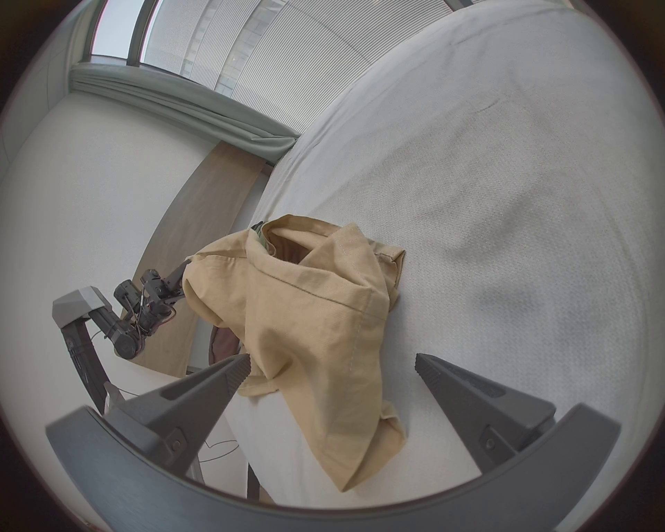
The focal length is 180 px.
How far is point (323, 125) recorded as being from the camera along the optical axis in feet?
1.90

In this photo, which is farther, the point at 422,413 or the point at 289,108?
the point at 289,108

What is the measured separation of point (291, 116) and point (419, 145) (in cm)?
130.4

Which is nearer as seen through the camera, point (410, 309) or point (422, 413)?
point (422, 413)

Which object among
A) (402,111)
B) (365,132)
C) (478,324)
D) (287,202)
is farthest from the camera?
(287,202)

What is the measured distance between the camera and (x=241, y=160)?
109.6cm

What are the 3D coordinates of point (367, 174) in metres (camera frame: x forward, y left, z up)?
(0.212, -0.045, 0.117)

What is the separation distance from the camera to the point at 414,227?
134 millimetres

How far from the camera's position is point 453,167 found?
116 mm

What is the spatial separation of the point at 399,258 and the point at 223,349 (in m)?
0.48

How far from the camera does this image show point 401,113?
202 mm

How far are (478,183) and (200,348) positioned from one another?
3.595 feet

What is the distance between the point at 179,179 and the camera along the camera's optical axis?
2.767ft

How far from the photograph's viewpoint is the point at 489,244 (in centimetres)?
8.4

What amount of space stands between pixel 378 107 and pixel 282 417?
0.52 m

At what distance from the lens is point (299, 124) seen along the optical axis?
41.70 inches

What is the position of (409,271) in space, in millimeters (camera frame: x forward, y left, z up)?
(126, -57, -4)

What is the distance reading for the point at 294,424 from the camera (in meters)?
0.15

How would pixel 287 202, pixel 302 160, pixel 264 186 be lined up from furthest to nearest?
pixel 264 186 > pixel 302 160 > pixel 287 202

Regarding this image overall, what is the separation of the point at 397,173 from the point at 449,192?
0.232 ft

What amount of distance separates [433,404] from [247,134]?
56.17 inches

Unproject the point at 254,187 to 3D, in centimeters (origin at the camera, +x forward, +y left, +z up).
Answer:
(112.9, 54.0, 54.2)

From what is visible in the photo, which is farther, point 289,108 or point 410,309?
point 289,108
